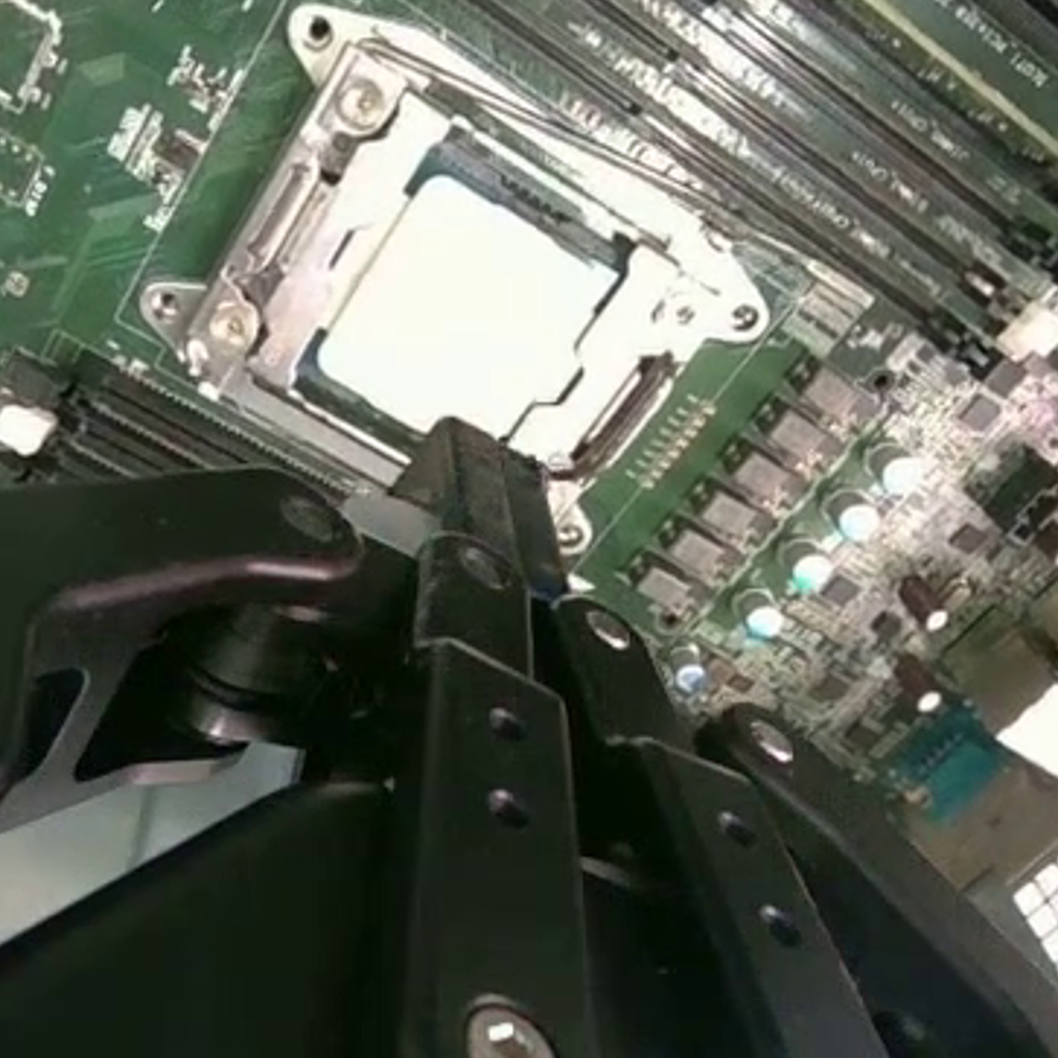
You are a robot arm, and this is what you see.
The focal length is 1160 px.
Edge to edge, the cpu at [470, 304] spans 4 cm.
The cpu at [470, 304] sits 21 cm from the camera.
